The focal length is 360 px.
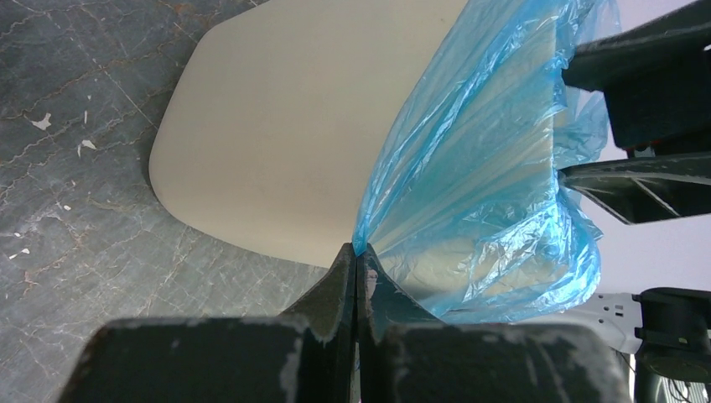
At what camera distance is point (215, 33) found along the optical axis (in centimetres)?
29.1

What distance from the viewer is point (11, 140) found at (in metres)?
0.200

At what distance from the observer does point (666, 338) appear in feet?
1.367

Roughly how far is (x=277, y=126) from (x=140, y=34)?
132 mm

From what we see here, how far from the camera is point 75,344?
0.228 metres

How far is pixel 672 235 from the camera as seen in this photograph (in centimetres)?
65.9

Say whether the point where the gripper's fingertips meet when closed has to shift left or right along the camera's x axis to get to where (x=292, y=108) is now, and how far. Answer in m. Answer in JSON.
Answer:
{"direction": "left", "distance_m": 0.041}

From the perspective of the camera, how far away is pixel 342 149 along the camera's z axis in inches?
7.97

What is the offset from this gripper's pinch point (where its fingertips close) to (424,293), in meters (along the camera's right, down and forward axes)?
(0.027, 0.018, -0.004)

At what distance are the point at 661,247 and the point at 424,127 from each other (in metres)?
0.763

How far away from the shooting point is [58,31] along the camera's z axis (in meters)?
0.217

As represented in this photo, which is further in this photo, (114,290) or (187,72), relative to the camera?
(187,72)

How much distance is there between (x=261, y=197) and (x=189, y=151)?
0.069 metres

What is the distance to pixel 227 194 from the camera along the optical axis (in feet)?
0.770

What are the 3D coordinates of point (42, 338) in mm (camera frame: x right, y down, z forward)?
(-190, 81, 213)

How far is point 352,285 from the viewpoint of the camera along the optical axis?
99 mm

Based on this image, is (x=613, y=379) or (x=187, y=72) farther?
(x=187, y=72)

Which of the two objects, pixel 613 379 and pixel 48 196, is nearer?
pixel 613 379

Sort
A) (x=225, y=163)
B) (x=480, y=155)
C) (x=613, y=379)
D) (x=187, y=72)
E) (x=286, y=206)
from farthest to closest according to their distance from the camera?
1. (x=187, y=72)
2. (x=225, y=163)
3. (x=286, y=206)
4. (x=480, y=155)
5. (x=613, y=379)

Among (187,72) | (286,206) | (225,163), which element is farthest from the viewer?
(187,72)

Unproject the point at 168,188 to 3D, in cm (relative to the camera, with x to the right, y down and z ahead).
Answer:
(-13.7, -1.0, 25.6)

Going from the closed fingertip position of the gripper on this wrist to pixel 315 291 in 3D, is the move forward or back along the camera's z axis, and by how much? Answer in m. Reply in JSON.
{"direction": "back", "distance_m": 0.056}

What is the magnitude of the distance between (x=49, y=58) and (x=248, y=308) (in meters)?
0.243

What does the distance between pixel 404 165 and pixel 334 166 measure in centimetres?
6.2

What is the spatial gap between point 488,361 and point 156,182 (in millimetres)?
282

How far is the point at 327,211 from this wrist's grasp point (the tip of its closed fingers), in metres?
0.055

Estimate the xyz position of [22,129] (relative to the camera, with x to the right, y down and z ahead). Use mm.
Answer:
(-193, -41, 204)
